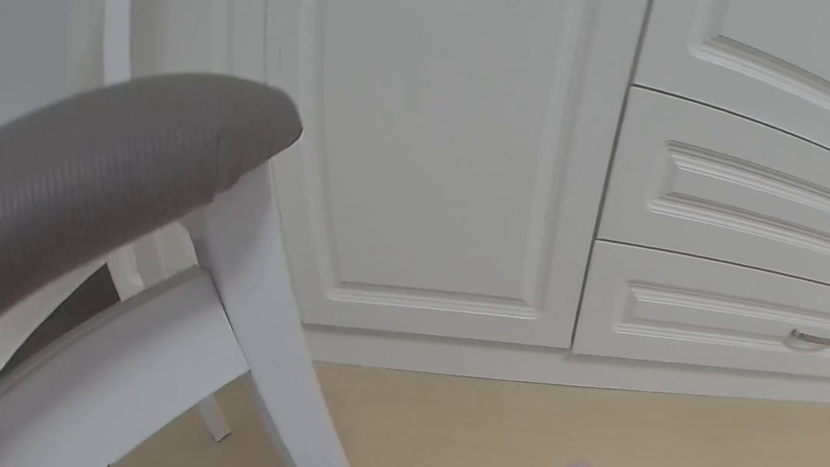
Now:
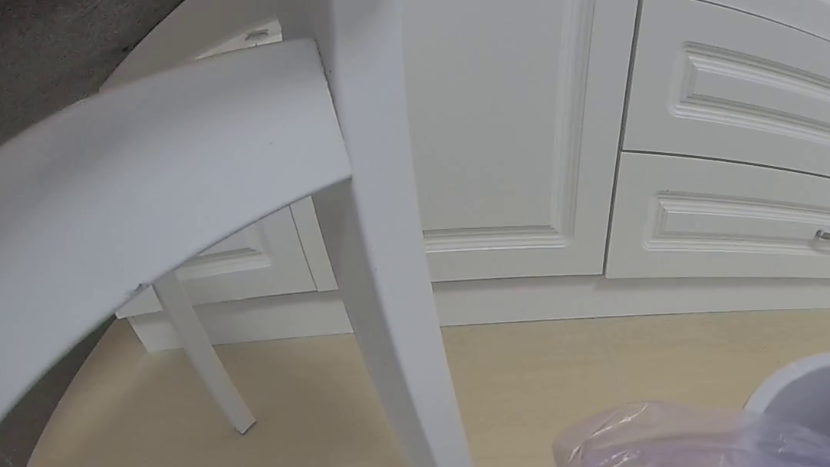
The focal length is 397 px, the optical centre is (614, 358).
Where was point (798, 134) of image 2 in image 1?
[779, 237]
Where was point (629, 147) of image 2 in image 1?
[604, 237]
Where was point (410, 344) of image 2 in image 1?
[312, 466]
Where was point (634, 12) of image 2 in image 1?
[619, 107]
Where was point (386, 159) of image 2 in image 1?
[279, 349]
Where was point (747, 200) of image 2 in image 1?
[721, 295]
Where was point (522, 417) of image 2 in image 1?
out of view
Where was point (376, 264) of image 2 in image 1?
[278, 420]
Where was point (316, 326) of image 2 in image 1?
hidden
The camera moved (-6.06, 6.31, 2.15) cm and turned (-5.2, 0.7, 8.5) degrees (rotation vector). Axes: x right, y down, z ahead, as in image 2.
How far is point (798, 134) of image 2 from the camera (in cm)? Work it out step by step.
Same point in image 1: (779, 237)
Lens distortion: too large to triangulate
Depth: about 46.6 cm
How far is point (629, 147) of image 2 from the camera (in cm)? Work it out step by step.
Same point in image 1: (604, 237)
Lens distortion: too large to triangulate
Depth: about 44.0 cm
